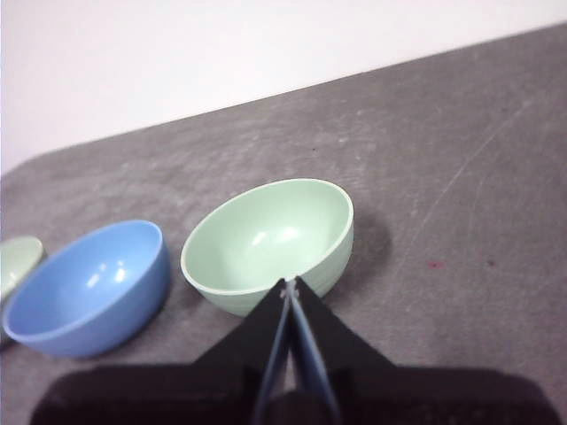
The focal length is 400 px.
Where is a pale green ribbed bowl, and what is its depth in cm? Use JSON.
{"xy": [270, 243], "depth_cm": 35.9}
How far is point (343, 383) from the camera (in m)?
0.065
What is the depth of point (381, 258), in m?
0.317
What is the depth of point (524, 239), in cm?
28.6
